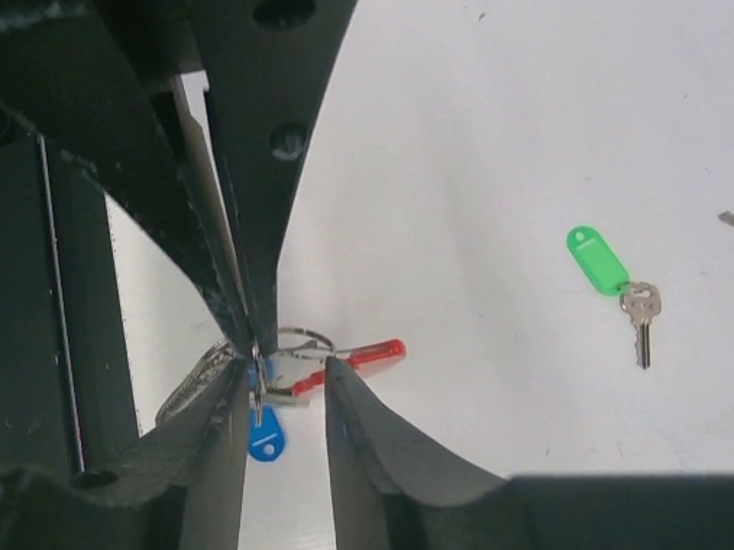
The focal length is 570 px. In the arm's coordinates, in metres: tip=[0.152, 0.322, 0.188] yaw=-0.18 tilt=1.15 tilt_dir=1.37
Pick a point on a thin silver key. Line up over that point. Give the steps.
Thin silver key: pixel (642, 303)
Where the gripper would land: (273, 418)
Gap right in the picture ~ 0.224 m
Gap up in the picture ~ 0.070 m
Picture right, in the arm's axes = (cos(yaw), sin(yaw)) = (cos(-0.18), sin(-0.18)) = (0.984, -0.179)
Picture up, in the arm's axes = (-sin(yaw), cos(yaw)) = (0.179, 0.984)
Move = gap right * picture right + gap up * picture up = 0.224 * (0.984, -0.179) + 0.070 * (0.179, 0.984) = (0.233, 0.029) m
Goal = tip + move = (0.152, 0.322) + (0.233, 0.029) = (0.385, 0.351) m
Length of the move = sqrt(0.233**2 + 0.029**2) = 0.235 m
Already lined up (within 0.02 m)? 0.235 >= 0.02, so no
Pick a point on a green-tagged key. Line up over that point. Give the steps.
Green-tagged key: pixel (589, 249)
Where the gripper would land: (273, 418)
Gap right in the picture ~ 0.195 m
Gap up in the picture ~ 0.104 m
Picture right, in the arm's axes = (cos(yaw), sin(yaw)) = (cos(-0.18), sin(-0.18)) = (0.984, -0.179)
Picture up, in the arm's axes = (-sin(yaw), cos(yaw)) = (0.179, 0.984)
Move = gap right * picture right + gap up * picture up = 0.195 * (0.984, -0.179) + 0.104 * (0.179, 0.984) = (0.210, 0.067) m
Goal = tip + move = (0.152, 0.322) + (0.210, 0.067) = (0.362, 0.389) m
Length of the move = sqrt(0.210**2 + 0.067**2) = 0.220 m
Already lined up (within 0.02 m)? 0.220 >= 0.02, so no
